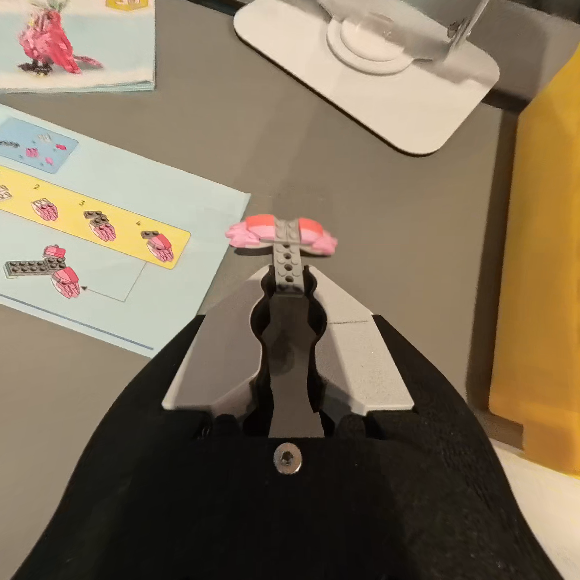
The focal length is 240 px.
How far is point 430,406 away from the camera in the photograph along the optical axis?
0.209ft

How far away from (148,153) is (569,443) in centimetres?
28.8

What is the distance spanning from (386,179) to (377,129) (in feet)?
0.153

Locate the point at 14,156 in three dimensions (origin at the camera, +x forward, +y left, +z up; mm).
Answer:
(169, 192, 93)

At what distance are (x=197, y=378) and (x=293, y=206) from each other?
14.3cm

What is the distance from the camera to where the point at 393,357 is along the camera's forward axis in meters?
0.077

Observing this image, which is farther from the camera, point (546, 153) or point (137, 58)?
point (137, 58)

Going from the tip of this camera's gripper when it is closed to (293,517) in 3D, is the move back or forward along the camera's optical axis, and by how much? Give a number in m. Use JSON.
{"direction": "back", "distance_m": 0.111}

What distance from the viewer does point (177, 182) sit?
0.176 metres

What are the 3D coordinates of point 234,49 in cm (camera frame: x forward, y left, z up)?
(21.9, 5.0, 21.7)

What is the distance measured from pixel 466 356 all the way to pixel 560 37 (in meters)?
0.385

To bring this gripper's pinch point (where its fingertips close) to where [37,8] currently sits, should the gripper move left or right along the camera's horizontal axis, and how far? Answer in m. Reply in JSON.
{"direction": "left", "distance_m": 0.217}

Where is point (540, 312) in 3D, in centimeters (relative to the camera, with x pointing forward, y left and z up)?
(13.5, -13.9, -1.3)

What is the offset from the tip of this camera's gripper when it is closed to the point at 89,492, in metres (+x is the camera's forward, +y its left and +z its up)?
(-0.104, 0.040, -0.054)

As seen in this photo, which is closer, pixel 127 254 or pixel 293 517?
pixel 293 517

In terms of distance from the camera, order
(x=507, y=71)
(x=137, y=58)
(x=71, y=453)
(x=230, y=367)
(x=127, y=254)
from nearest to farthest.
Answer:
(x=230, y=367), (x=71, y=453), (x=127, y=254), (x=137, y=58), (x=507, y=71)

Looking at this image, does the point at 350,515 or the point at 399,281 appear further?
the point at 399,281

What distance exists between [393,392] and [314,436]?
9.2 cm

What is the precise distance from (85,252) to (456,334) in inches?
9.81

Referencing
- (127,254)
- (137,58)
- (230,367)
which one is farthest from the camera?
(137,58)

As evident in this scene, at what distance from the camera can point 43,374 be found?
5.35 inches

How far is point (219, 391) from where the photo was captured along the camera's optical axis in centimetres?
6.7

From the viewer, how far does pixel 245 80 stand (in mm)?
210

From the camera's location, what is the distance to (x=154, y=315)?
14.9 centimetres

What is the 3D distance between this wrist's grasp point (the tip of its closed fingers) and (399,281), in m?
0.080

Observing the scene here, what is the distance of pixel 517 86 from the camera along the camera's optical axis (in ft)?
0.785

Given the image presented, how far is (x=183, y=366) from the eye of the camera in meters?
0.075
